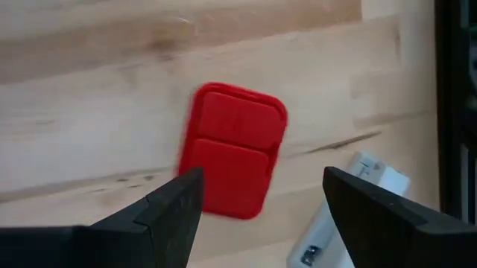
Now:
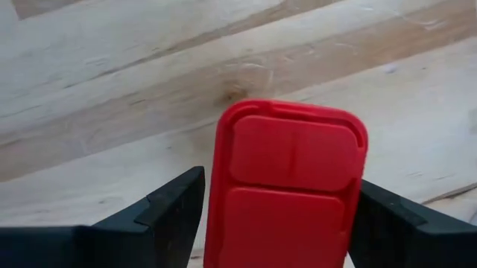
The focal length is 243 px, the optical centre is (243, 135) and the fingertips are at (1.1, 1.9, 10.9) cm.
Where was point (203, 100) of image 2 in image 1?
[137, 43]
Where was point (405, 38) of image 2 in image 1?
[306, 14]
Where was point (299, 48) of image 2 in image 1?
[221, 11]
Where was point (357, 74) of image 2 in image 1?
[266, 38]
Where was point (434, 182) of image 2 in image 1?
[321, 132]
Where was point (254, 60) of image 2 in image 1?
[182, 15]
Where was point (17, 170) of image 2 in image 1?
out of view
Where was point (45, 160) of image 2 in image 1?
out of view
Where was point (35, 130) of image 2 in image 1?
out of view
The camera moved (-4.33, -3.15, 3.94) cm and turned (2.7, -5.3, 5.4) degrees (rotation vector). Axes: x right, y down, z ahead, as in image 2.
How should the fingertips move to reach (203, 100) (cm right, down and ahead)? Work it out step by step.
In image 1: (137, 43)
Lens distortion: small
With the camera's turn undone = (137, 43) rotated by (-2.7, 5.3, -5.4) degrees = (157, 68)
Parallax in x = 157 - 203 = -46 px
Pixels from centre = 157 - 243 = -86 px
Depth = (focal length · move right - pixels from centre · move ahead) / parallax = (243 · (-4.33) - (-86) · 3.94) / (-46) = (-1052.19 - (-338.84)) / (-46) = -713.35 / (-46) = 15.5 cm
Right of the camera = (x - centre x) · depth / focal length = (203 - 243) · 15.5 / 243 = -2.6 cm
Down from the camera = (y - centre y) · depth / focal length = (100 - 135) · 15.5 / 243 = -2.2 cm
From the fingertips = (right, down, depth) - fingertips = (-2.6, -2.2, 15.5) - (1.1, 1.9, 10.9) = (-3.7, -4.1, 4.6) cm
Would the fingertips close on that exact spot? no
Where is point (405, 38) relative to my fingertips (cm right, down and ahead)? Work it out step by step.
In image 1: (306, 14)
Lens distortion: small
With the camera's turn undone = (306, 14) rotated by (-2.7, 5.3, -5.4) degrees = (318, 19)
Parallax in x = 318 - 405 = -87 px
Pixels from centre = 318 - 243 = 75 px
Depth = (focal length · move right - pixels from centre · move ahead) / parallax = (243 · (-4.33) - 75 · 3.94) / (-87) = (-1052.19 - 295.5) / (-87) = -1347.69 / (-87) = 15.5 cm
Right of the camera ≈ 10.5 cm
Down from the camera ≈ -6.3 cm
From the fingertips = (right, down, depth) - fingertips = (10.5, -6.3, 15.5) - (1.1, 1.9, 10.9) = (9.4, -8.2, 4.6) cm
Would the fingertips close on that exact spot? no
